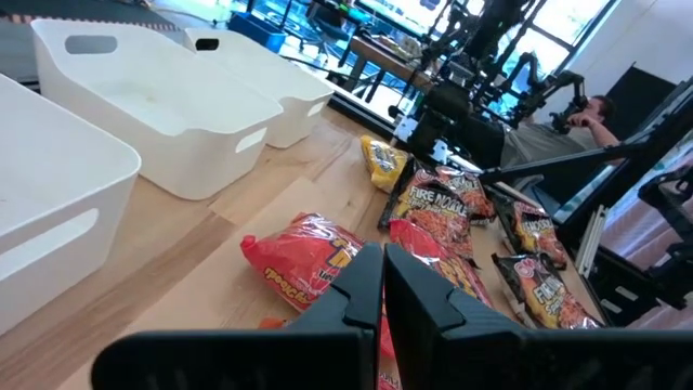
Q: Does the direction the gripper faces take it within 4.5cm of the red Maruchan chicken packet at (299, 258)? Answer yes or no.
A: No.
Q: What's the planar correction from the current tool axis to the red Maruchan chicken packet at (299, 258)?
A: Left 5.0cm, then down 8.2cm.
